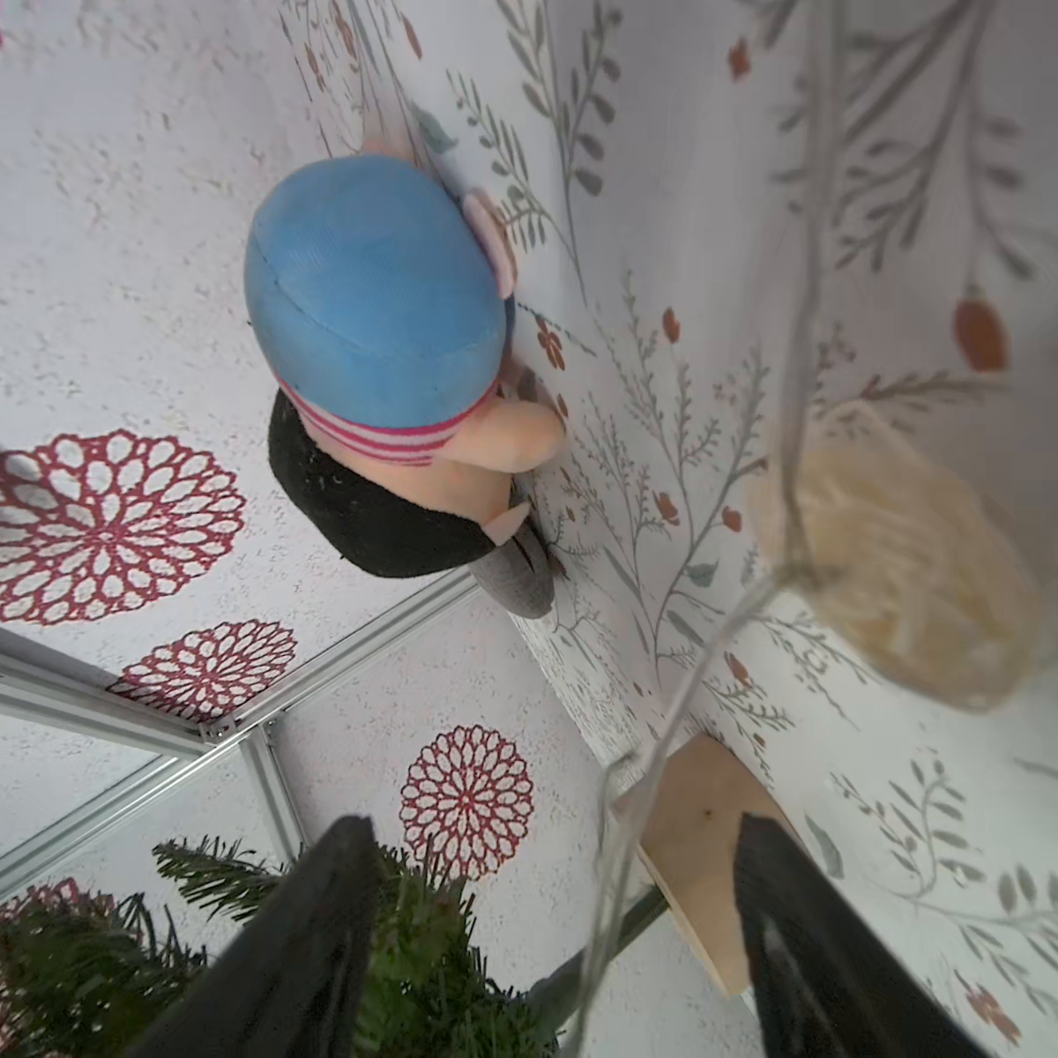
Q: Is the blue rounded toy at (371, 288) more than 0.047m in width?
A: yes
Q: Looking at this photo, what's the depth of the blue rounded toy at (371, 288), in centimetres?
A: 16.3cm
